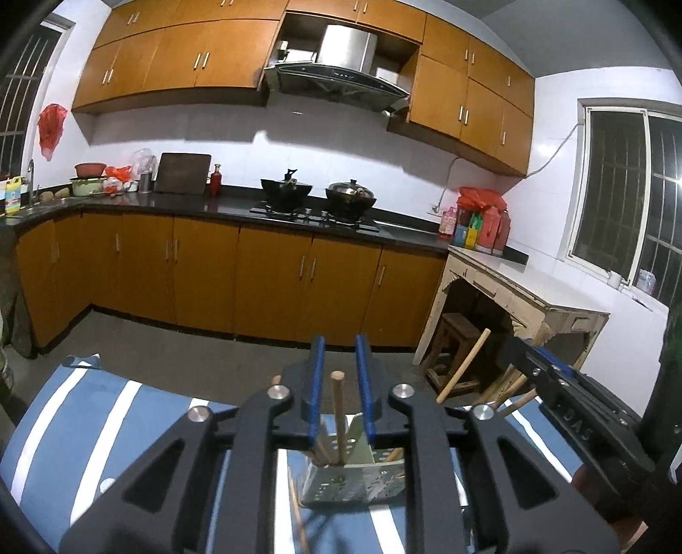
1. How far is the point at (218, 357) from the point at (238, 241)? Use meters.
0.66 metres
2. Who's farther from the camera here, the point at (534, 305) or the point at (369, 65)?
the point at (369, 65)
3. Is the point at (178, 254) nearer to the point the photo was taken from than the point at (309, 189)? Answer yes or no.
yes
